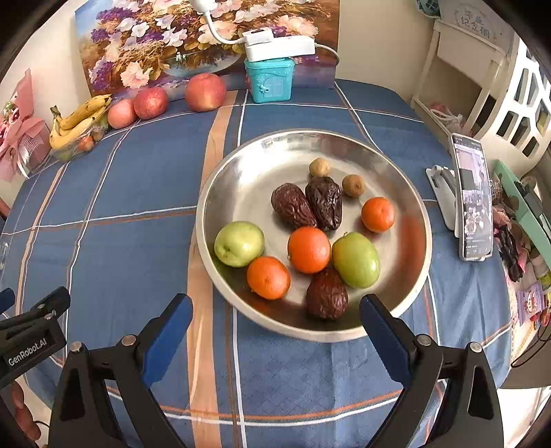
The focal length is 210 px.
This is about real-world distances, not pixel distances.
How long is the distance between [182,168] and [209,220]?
11.3 cm

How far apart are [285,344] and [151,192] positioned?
0.23 meters

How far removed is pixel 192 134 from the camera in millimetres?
276

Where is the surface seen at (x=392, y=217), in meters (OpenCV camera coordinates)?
(0.114, -0.019, 0.183)

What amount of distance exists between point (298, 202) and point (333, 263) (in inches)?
2.48

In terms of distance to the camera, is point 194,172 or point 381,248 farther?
point 194,172

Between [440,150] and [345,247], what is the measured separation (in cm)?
32.5

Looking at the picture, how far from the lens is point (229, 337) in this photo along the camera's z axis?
160 millimetres

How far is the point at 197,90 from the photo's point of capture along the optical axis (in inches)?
10.74

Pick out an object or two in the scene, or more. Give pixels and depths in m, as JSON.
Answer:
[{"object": "round steel plate", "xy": [241, 179], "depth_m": 0.223}, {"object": "teal box", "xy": [270, 80], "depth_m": 0.284}, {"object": "stand", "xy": [442, 197], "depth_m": 0.224}]

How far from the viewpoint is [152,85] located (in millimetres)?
313

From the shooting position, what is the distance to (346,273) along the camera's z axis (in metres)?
0.16

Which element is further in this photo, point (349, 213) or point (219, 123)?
point (219, 123)

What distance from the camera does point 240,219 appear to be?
21.1 cm

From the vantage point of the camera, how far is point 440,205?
0.719 ft

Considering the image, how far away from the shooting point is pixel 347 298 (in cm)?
15.5

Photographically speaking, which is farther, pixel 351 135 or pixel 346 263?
pixel 351 135

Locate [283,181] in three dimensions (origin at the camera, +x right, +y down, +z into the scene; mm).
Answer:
(10, -63, 235)
